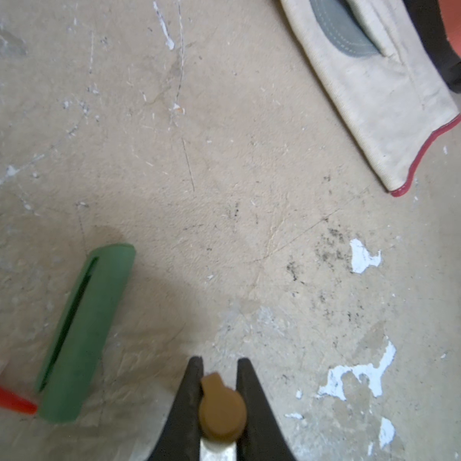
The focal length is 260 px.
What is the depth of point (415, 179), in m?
0.212
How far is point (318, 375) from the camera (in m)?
0.139
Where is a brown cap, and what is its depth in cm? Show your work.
Position in the image: (223, 413)
Edges: (198, 406), (247, 410)
Apparent size = √((247 − 198)² + (410 − 406)²) = 49 px
True size ≈ 1.3 cm
Distance from the camera = focal length × true size / apparent size = 260 × 1.3 / 49 = 6.9 cm
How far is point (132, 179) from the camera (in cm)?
11.6
